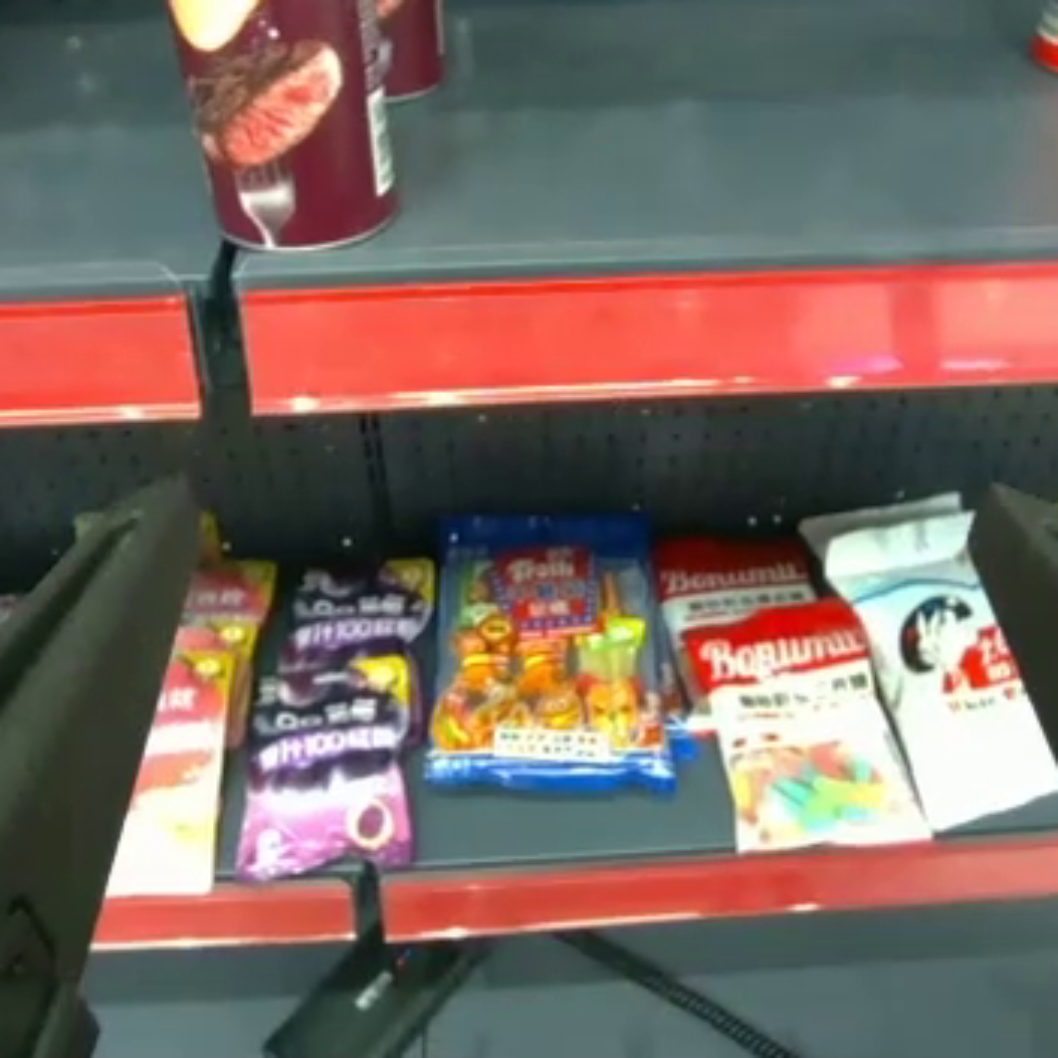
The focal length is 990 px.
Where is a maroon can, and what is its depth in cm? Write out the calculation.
Location: (281, 55)
Endpoints: (198, 128), (384, 113)
Span in pixels = sqrt((384 - 198)^2 + (128 - 113)^2) = 187 px
Physical span ≈ 6.1 cm
Depth = focal length * physical span / span in pixels = 990 * 6.1 / 187 = 32.3 cm
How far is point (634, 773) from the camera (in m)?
0.639
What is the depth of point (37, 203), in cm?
37.6
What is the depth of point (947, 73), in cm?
45.3
